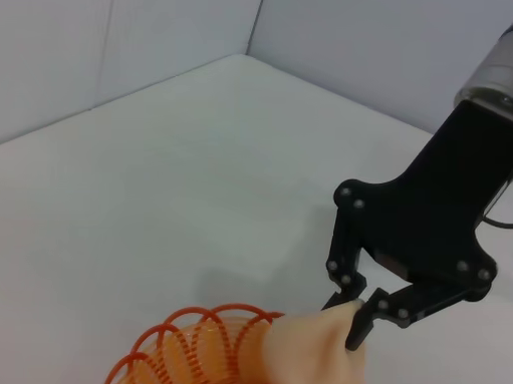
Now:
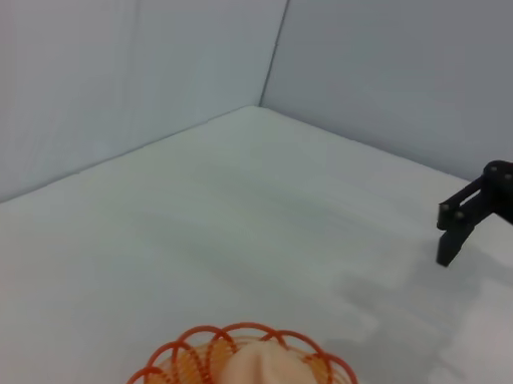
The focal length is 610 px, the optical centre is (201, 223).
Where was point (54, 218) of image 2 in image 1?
[29, 175]
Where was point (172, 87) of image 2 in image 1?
[157, 33]
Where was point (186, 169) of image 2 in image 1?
[169, 123]
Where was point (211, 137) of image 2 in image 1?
[196, 88]
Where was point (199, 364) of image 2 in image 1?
[185, 346]
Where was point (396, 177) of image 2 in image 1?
[384, 138]
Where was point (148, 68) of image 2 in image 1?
[132, 12]
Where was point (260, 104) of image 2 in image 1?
[247, 53]
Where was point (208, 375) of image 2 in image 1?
[194, 357]
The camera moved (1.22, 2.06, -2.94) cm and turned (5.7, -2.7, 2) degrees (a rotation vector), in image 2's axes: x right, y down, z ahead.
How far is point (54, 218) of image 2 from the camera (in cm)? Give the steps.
Match in image 1: (29, 175)
Lens distortion: small
With the camera's turn undone = (29, 175) rotated by (-5.7, 2.7, -2) degrees = (60, 241)
Shift in y = 241 - 218 = 23 px
Pixels from centre = 241 - 223 = 18 px
Depth = (focal length × move down - pixels from centre × move ahead) / shift = (610 × 2.06 - 18 × (-2.94)) / 23 = (1256.6 - (-52.92)) / 23 = 1309.52 / 23 = 56.9 cm
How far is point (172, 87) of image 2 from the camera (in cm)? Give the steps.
Match in image 1: (157, 33)
Lens distortion: small
With the camera's turn undone = (157, 33) rotated by (-5.7, 2.7, -2) degrees = (181, 99)
Shift in y = 99 - 87 = 12 px
Pixels from centre = 99 - 223 = -124 px
Depth = (focal length × move down - pixels from centre × move ahead) / shift = (610 × 2.06 - (-124) × (-2.94)) / 12 = (1256.6 - 364.56) / 12 = 892.04 / 12 = 74.3 cm
